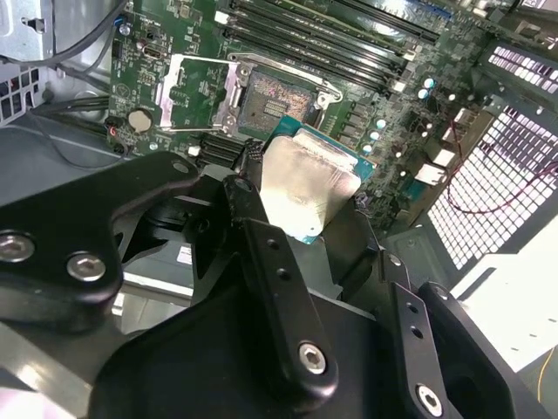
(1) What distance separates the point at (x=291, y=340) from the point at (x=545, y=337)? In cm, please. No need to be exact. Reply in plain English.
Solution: Around 61 cm, point to point.
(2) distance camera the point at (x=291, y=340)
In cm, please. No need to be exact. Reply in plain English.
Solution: Approximately 6 cm.
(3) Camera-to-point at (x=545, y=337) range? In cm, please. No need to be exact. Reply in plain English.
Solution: Somewhere near 50 cm.
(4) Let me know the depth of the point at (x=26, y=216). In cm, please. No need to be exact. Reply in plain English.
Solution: It's roughly 6 cm from the lens.
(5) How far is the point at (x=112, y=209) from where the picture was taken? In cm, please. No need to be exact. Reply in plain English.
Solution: I'd estimate 8 cm.
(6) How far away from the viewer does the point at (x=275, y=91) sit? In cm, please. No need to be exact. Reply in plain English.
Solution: That's 29 cm.
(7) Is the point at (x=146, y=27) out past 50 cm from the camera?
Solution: No.
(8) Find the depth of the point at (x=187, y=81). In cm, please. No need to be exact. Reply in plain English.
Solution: Looks like 29 cm.
